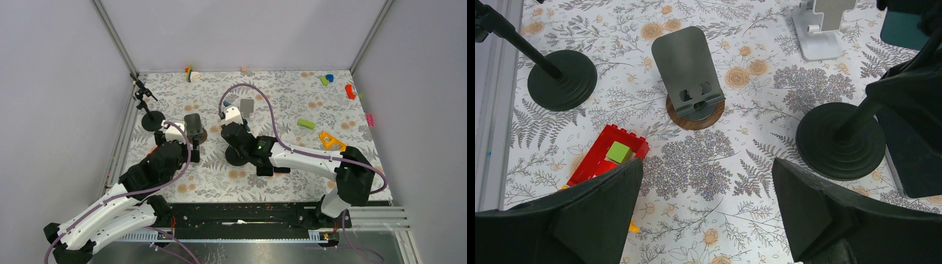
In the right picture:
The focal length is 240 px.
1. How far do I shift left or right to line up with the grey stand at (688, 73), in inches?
Left 1.0 inches
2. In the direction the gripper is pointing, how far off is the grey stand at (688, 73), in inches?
6.7 inches
